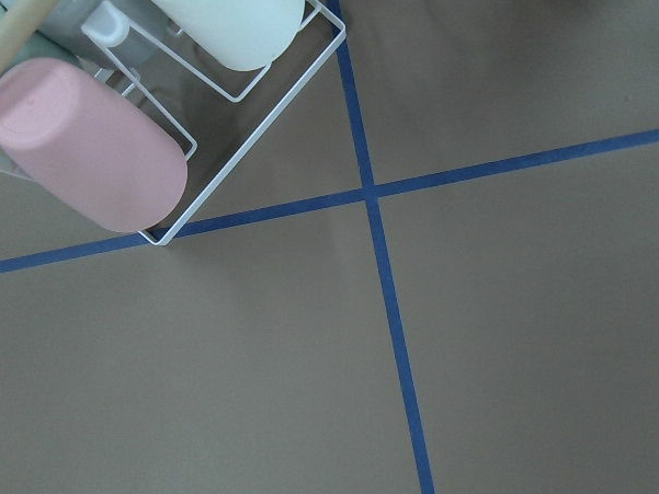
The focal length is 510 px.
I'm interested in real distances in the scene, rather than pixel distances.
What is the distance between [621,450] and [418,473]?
15.2cm

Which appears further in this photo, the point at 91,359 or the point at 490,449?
the point at 91,359

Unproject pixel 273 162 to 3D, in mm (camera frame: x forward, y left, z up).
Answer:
(411, 45, 68)

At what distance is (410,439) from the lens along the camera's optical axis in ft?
1.285

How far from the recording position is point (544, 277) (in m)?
0.388

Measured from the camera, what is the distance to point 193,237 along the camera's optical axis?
1.358 feet

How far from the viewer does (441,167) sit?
0.399 m

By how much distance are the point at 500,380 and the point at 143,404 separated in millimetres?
284

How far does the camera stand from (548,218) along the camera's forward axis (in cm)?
38.9

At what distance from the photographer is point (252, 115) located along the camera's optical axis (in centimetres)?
41.3

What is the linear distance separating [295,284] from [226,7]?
0.207 m

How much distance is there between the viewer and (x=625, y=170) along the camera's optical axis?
15.19 inches

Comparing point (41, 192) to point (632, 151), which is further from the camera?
point (41, 192)

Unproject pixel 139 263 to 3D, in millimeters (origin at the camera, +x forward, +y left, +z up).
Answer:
(417, 155, -13)

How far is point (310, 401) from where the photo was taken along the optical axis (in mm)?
400

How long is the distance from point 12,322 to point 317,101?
312mm

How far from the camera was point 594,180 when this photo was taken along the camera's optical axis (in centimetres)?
38.8

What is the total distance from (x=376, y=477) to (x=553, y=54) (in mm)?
356

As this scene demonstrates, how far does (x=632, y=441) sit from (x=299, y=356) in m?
0.258

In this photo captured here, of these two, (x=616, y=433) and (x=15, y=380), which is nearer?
(x=616, y=433)

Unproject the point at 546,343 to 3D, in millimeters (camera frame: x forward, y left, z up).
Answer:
(386, -165, -73)
